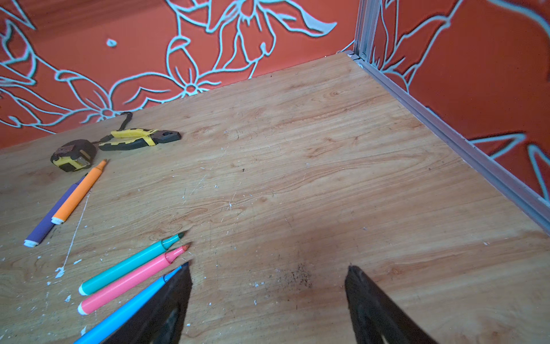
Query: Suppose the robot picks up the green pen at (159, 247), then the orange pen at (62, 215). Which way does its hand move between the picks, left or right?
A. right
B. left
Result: B
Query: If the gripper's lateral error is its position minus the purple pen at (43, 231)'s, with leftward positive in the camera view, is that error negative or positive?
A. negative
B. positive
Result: A
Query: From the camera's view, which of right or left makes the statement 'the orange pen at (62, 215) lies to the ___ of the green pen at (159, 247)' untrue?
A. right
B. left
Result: A
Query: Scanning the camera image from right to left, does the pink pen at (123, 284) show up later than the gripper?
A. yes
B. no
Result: A
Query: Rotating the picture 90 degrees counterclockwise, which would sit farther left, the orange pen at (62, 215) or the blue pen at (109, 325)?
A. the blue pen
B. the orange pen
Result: B
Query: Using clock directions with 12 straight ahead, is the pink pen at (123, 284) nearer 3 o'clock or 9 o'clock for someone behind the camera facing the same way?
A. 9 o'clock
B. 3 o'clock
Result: A
